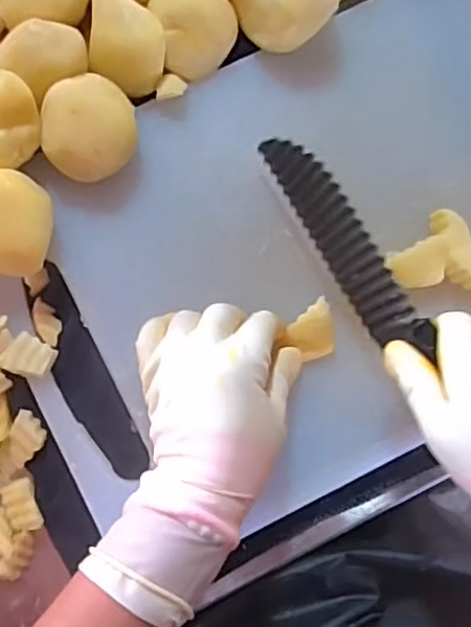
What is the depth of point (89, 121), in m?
0.403
